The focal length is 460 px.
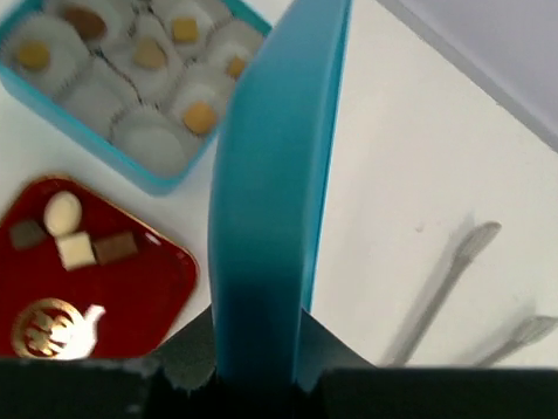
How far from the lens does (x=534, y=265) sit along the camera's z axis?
556mm

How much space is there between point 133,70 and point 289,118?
1.307 ft

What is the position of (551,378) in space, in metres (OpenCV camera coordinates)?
(0.021, 0.013, 0.035)

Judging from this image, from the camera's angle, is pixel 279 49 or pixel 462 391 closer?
pixel 462 391

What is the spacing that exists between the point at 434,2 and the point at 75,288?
1.606ft

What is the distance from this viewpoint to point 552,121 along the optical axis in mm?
595

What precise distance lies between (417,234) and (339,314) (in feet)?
0.418

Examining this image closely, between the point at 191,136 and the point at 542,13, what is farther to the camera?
the point at 542,13

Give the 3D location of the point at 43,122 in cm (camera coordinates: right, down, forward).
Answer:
(-20.7, -7.6, 39.7)

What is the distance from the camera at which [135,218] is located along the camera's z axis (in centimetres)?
39.6

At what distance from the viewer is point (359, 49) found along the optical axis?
52.1 centimetres

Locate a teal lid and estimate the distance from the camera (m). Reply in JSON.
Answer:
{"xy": [275, 157], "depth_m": 0.059}

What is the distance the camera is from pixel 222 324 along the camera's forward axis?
62 millimetres

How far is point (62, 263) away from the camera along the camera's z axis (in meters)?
0.382

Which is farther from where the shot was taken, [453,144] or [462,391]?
[453,144]

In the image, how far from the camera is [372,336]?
0.471m

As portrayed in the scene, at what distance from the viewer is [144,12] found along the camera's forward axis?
41.6 cm

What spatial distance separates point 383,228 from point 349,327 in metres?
0.111
